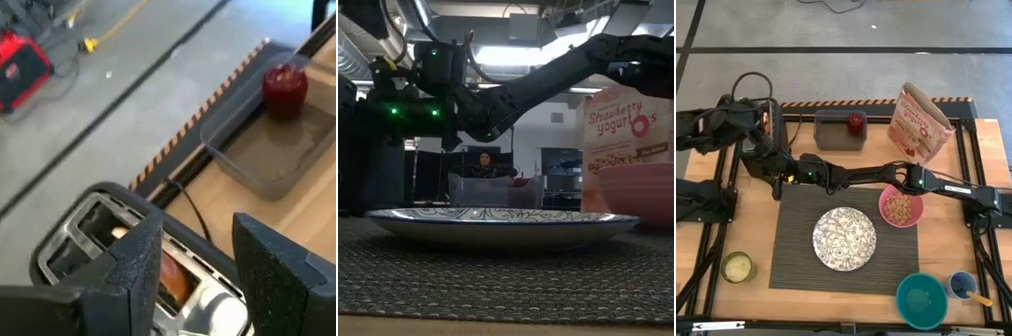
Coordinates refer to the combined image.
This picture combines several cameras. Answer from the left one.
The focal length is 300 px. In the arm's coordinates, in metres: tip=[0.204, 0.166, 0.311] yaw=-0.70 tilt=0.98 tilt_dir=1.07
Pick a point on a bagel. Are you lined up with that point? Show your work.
Bagel: at (167, 274)
Spot straight below the gripper: (237, 301)
Error right in the image ≈ -0.051 m
Error up in the image ≈ 0.022 m
Image right, in the arm's axes = (cos(yaw), sin(yaw)) = (cos(-0.70), sin(-0.70)) = (0.765, -0.644)
Image up, in the arm's axes = (-sin(yaw), cos(yaw)) = (0.644, 0.765)
Move = error right × image right + error up × image up = -0.051 × (0.765, -0.644) + 0.022 × (0.644, 0.765) = (-0.025, 0.050) m
Goal = tip + move = (0.204, 0.166) + (-0.025, 0.050) = (0.179, 0.216) m
Distance to move = √((-0.025)² + 0.050²) = 0.056 m
Lined up (within 0.02 m)? 0.056 ≥ 0.02, so no
